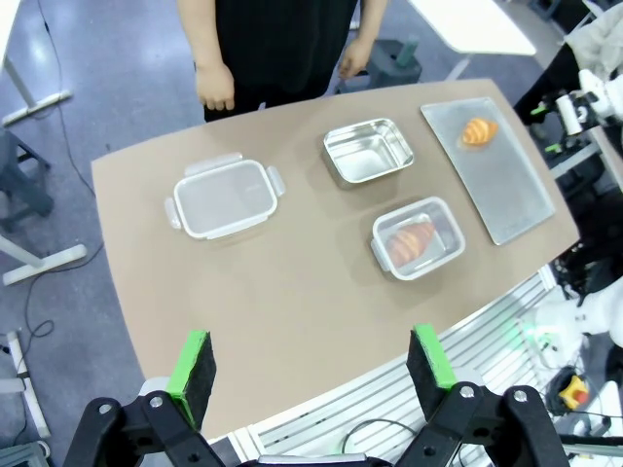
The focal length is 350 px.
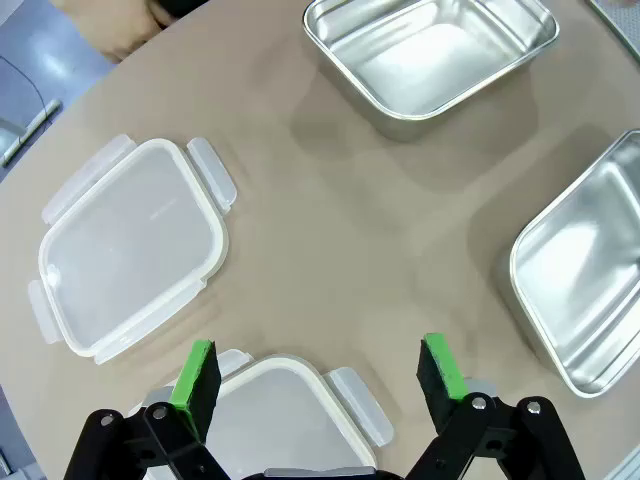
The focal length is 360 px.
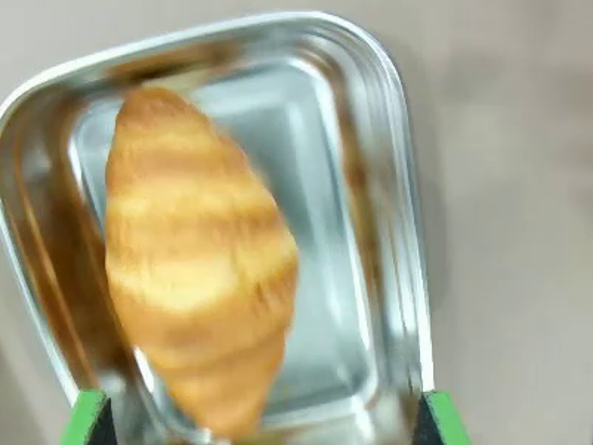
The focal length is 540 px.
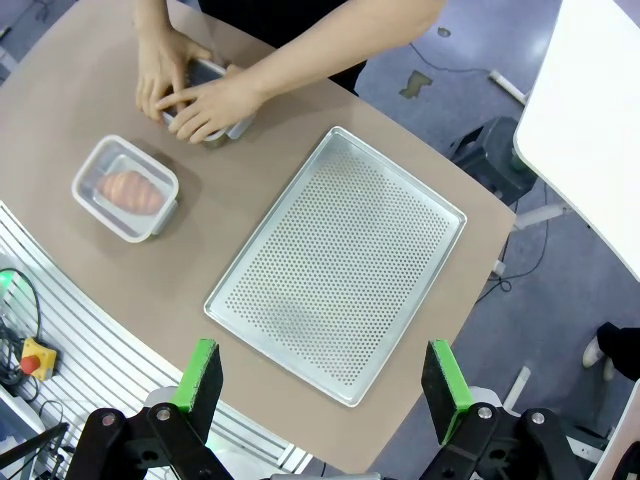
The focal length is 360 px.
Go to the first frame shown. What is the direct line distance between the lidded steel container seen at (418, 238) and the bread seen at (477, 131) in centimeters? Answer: 38.9
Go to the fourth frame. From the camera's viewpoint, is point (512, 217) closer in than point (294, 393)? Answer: no
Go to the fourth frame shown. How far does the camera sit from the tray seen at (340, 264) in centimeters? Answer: 61.4
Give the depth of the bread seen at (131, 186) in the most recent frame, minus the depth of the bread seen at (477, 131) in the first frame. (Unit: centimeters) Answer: -28.2
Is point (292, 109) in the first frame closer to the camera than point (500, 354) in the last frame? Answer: yes
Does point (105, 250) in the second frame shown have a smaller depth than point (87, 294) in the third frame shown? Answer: no
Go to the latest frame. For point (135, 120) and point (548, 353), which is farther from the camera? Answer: point (548, 353)
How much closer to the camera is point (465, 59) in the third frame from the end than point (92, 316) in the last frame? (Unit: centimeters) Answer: 41.7
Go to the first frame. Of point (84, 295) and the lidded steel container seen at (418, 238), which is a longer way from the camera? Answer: point (84, 295)
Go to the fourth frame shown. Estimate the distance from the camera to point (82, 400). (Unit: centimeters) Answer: 65.1
